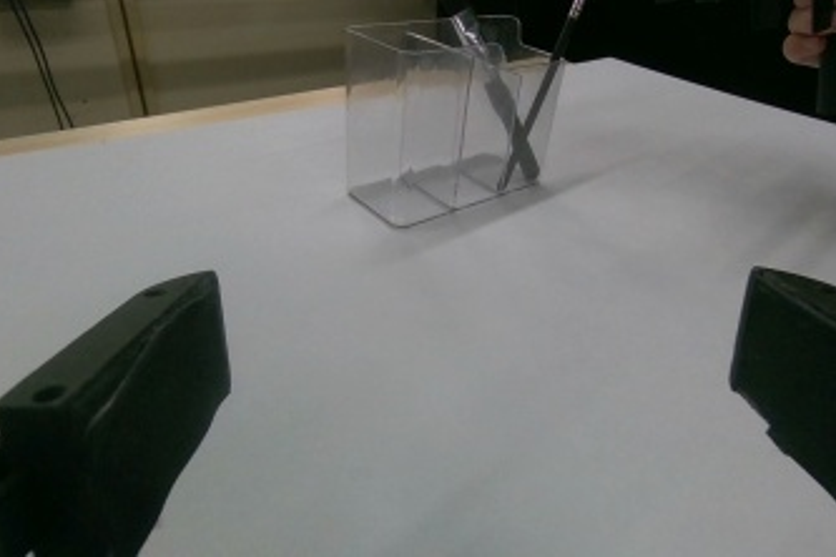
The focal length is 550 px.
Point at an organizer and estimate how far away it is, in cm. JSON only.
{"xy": [420, 116], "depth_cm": 28.1}
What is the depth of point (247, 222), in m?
0.312
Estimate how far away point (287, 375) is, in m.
0.218
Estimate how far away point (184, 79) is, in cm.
143.7
